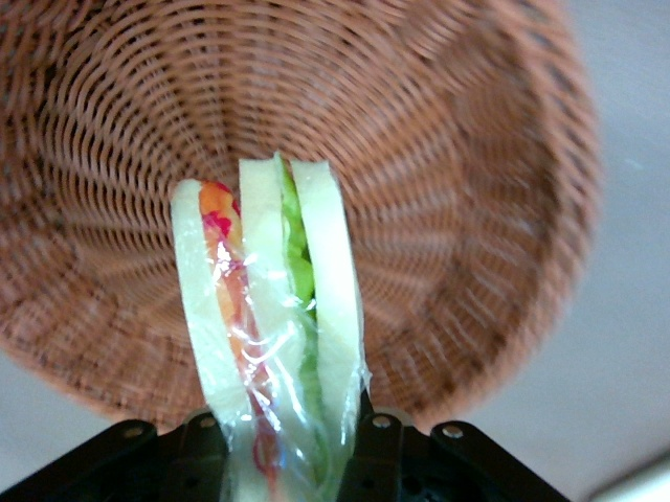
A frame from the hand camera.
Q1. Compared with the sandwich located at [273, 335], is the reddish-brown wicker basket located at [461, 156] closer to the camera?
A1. no

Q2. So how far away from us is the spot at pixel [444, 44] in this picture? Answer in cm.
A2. I'd say 15.2 cm.

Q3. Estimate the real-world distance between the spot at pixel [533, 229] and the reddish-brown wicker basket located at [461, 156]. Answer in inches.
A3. Approximately 1.8 in.

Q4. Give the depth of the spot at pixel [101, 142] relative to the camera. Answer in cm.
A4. Its depth is about 19.4 cm.

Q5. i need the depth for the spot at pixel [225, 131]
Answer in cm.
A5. 18.9 cm, roughly.

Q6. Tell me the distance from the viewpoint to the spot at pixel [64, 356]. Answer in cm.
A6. About 22.9 cm from the camera.

